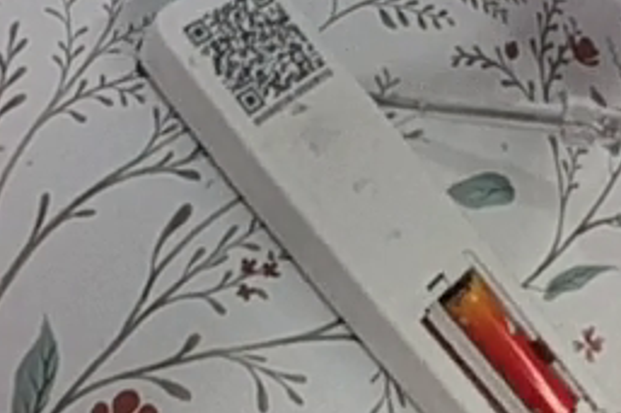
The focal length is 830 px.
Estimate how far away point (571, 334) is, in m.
0.231
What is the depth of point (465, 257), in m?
0.197
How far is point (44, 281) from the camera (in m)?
0.164
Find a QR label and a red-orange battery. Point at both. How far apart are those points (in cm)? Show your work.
QR label: at (259, 47), depth ~ 18.4 cm
Red-orange battery: at (474, 305), depth ~ 19.5 cm
Difference across the image ~ 7.8 cm
Depth difference = 19.5 - 18.4 = 1.1 cm
Straight-line distance = sqrt(difference across the image**2 + depth difference**2) = sqrt(7.8**2 + 1.1**2) = 7.9 cm
